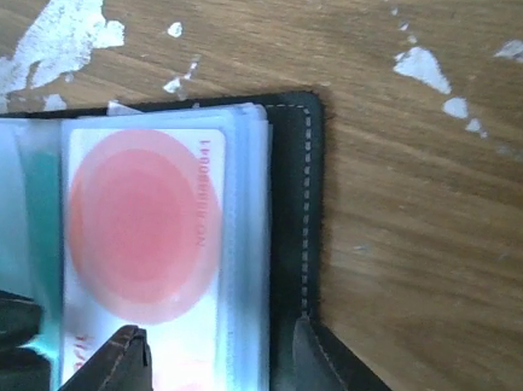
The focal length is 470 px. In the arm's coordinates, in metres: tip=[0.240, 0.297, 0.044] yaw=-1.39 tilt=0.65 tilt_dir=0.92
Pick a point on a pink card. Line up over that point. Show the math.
Pink card: at (144, 223)
Where the gripper would land: (263, 324)
Error right in the image ≈ -0.033 m
Error up in the image ≈ 0.023 m
Image right, in the arm's axes = (cos(yaw), sin(yaw)) = (cos(-1.39), sin(-1.39)) = (0.180, -0.984)
Image up, in the arm's axes = (-sin(yaw), cos(yaw)) = (0.984, 0.180)
Move = error right · image right + error up · image up = -0.033 · (0.180, -0.984) + 0.023 · (0.984, 0.180) = (0.017, 0.037) m
Goal = tip + move = (0.240, 0.297) + (0.017, 0.037) = (0.257, 0.334) m
Length of the move = √(0.017² + 0.037²) = 0.041 m
Lined up before moving (within 0.02 m)? 0.041 ≥ 0.02, so no
